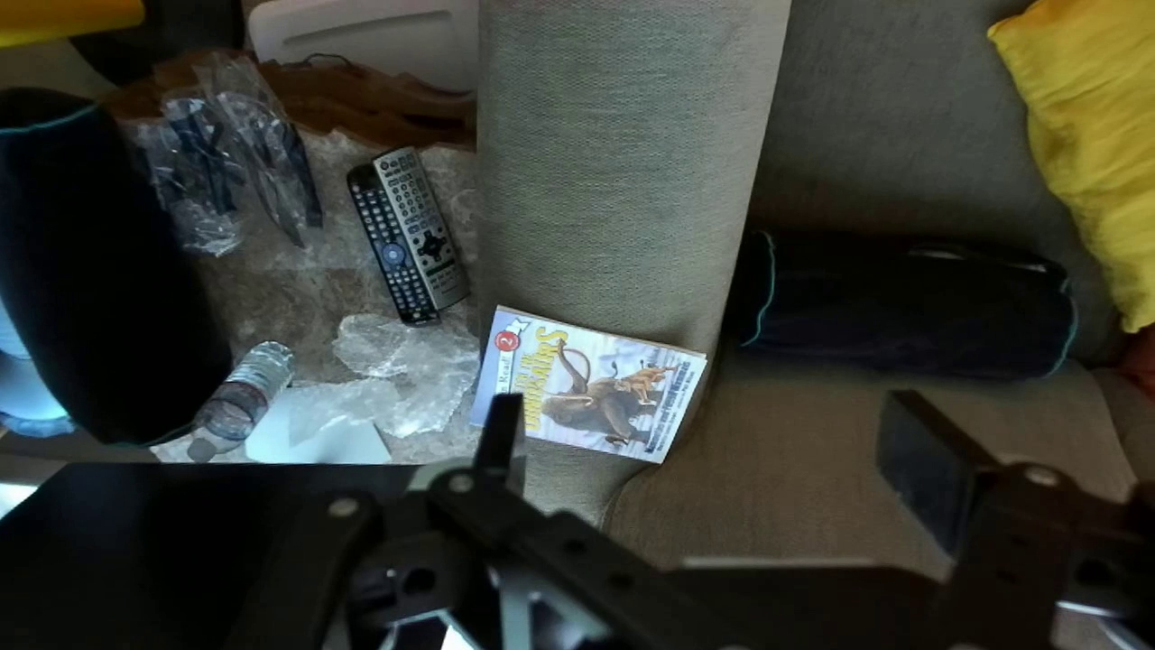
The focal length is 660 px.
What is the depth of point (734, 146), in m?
0.643
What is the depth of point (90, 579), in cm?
79.9
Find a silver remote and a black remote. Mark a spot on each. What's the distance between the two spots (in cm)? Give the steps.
Silver remote: at (399, 168), depth ≈ 72.9 cm
Black remote: at (371, 201), depth ≈ 74.1 cm
Offset in the image plane ≈ 4.9 cm
Depth offset = 74.1 − 72.9 = 1.2 cm
Straight-line distance = √(offset in the image plane² + depth offset²) = √(4.9² + 1.2²) = 5.0 cm
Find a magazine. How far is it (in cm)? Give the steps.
Location: (607, 385)
Edge pixels: (483, 364), (685, 411)
Size in the image = √((685 − 483)² + (411 − 364)²) = 207 px
True size ≈ 23.5 cm
Depth = focal length × true size / size in the image = 660 × 23.5 / 207 = 74.9 cm
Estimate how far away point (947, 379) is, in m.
0.884
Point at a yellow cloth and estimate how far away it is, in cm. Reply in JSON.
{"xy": [1076, 46], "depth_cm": 70.7}
